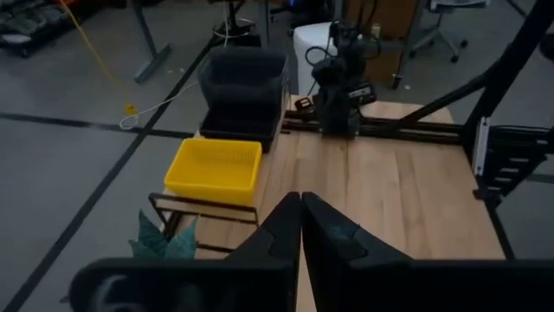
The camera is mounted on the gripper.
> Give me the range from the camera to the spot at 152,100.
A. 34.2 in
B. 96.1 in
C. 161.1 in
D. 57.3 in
B
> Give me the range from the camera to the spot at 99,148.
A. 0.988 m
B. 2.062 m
B
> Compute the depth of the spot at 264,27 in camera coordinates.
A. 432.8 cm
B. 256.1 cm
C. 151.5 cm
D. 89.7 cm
B
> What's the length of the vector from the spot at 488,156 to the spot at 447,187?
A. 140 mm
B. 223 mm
B
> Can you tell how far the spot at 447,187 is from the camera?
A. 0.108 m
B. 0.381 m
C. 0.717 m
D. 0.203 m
C
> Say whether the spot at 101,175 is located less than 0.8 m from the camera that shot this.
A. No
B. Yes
A
